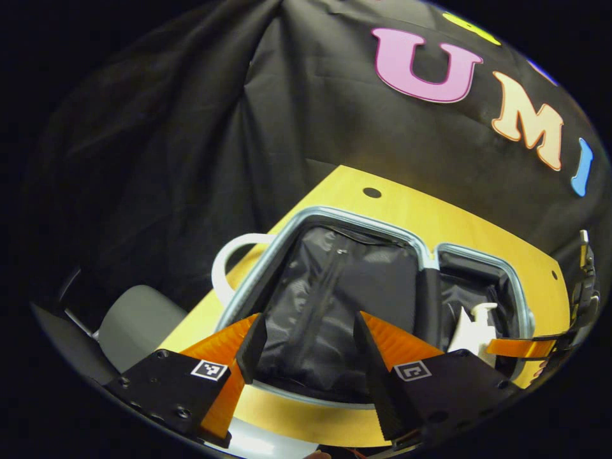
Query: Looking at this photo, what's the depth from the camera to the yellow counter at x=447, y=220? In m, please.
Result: 0.502m.
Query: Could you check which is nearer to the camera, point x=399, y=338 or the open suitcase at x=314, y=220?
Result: Point x=399, y=338.
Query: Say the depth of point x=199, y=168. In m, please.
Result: 0.603m.
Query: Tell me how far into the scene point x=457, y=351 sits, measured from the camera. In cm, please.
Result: 6.0cm.
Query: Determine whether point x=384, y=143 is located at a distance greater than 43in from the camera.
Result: No.
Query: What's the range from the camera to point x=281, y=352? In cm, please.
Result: 18.7cm.
